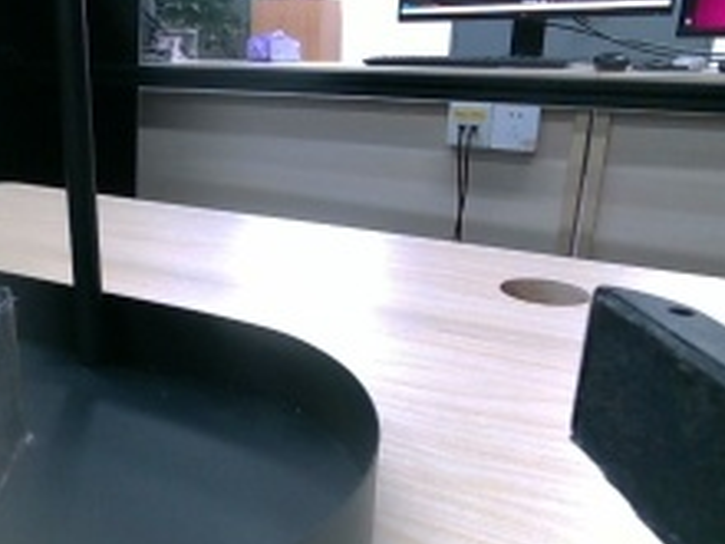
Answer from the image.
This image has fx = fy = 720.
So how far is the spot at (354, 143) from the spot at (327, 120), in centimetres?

They're about 7.9 cm apart.

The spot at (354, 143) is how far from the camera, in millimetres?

Roughly 1565 mm.

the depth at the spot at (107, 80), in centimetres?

Maybe 152.2 cm.

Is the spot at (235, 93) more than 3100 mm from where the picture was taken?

nope

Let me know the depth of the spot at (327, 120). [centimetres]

It's roughly 157.4 cm from the lens.

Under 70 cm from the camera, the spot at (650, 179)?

nope

